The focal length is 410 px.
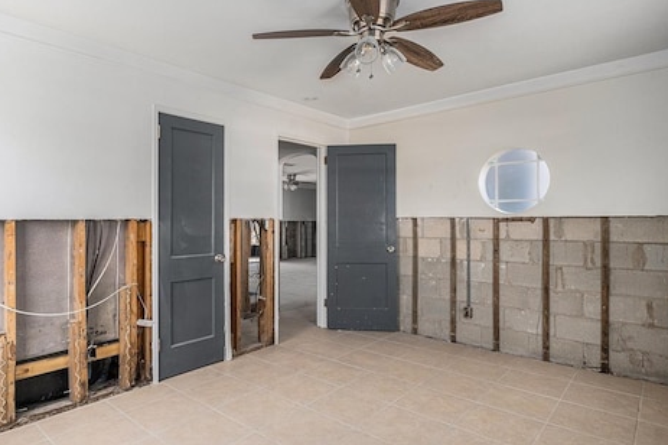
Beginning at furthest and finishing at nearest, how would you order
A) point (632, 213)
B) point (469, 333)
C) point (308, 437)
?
point (469, 333), point (632, 213), point (308, 437)

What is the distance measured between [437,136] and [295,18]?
103 inches

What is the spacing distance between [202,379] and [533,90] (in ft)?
13.4

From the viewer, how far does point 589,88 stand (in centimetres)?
391

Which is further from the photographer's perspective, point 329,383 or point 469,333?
point 469,333

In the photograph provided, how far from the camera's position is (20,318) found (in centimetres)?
277

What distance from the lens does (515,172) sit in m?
4.51

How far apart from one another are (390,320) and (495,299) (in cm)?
124

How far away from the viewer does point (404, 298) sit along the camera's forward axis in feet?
16.7

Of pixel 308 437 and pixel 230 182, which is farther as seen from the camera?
pixel 230 182

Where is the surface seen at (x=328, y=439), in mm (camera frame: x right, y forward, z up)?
(-45, 2535, -1345)

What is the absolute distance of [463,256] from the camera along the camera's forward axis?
183 inches

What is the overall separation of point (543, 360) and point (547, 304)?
1.81 feet

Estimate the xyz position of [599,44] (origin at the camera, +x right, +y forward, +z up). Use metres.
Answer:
(2.04, 3.34, 1.38)

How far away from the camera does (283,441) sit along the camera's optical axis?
2499 millimetres

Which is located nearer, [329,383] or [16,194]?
[16,194]

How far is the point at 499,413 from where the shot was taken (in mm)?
2981

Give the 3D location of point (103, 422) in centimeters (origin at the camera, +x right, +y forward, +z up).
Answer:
(-157, 265, -135)

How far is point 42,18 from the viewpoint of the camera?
2611 mm

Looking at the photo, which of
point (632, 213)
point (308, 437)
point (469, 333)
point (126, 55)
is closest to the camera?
point (308, 437)

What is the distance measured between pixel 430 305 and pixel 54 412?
3.78m

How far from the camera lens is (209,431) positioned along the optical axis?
8.49ft

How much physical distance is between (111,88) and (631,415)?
451 cm
